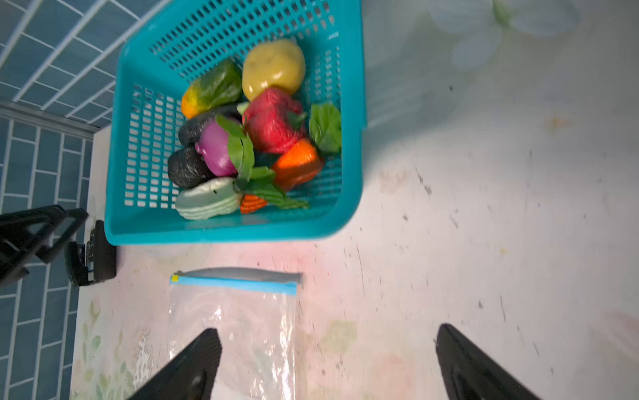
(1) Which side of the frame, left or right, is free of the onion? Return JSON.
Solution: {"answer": "right"}
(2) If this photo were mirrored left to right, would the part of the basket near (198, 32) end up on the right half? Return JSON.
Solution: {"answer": "yes"}
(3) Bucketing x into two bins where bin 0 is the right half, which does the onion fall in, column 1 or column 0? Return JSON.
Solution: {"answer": "column 1"}
